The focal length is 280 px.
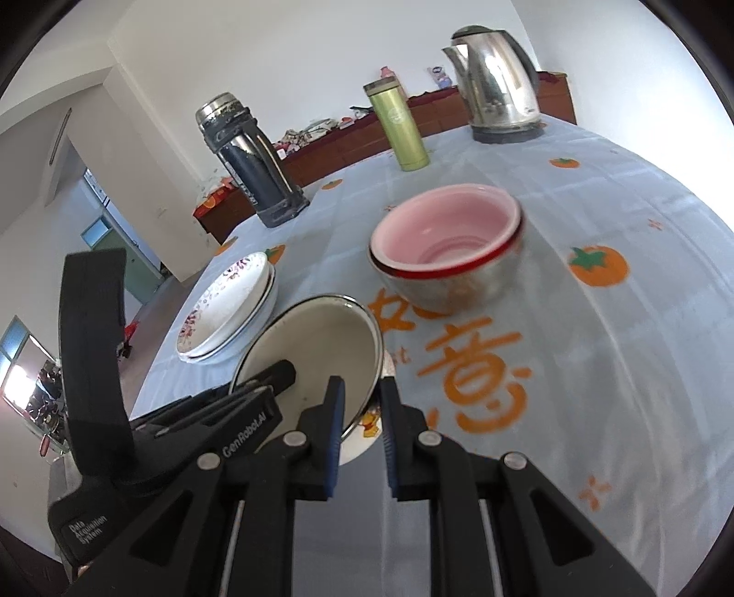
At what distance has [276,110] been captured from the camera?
2.017m

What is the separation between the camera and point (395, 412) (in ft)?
0.300

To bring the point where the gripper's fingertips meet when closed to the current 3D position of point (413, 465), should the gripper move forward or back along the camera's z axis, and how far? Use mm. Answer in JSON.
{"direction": "back", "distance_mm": 59}

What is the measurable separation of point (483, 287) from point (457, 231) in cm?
8.1

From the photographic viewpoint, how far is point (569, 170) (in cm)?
27.2

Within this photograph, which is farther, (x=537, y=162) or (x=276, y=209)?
(x=276, y=209)

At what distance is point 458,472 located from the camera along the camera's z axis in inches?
2.43

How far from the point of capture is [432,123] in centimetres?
171.2

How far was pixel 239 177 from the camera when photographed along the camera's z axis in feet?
1.671

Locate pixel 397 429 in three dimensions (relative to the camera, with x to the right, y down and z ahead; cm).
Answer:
(1.2, 3.6, 8.2)

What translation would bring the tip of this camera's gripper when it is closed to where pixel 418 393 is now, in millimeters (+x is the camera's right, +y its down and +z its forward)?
(40, 18, 57)

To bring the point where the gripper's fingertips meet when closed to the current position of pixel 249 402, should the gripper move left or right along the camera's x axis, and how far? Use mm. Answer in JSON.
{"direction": "left", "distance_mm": 49}

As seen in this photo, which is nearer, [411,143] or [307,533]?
[307,533]

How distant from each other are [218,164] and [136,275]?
4.040m

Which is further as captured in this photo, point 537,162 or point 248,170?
point 248,170

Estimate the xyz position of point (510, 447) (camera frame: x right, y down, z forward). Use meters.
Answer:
(0.088, 0.077, 0.132)

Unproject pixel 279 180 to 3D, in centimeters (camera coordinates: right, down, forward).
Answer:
(-16.4, -27.7, 51.9)

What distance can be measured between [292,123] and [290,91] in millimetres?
337

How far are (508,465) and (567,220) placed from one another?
0.901 feet

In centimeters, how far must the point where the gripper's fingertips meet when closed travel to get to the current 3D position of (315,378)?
5.2

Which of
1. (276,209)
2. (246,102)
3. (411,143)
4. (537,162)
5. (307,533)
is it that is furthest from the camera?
(246,102)

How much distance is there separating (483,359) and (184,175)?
345.2cm

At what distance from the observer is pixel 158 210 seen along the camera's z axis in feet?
9.090

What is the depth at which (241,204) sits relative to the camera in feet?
7.593

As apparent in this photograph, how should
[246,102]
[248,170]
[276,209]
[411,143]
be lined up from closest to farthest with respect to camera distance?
[411,143], [248,170], [276,209], [246,102]

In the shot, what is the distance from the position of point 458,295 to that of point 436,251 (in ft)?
0.242

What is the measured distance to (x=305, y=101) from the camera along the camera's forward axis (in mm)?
1946
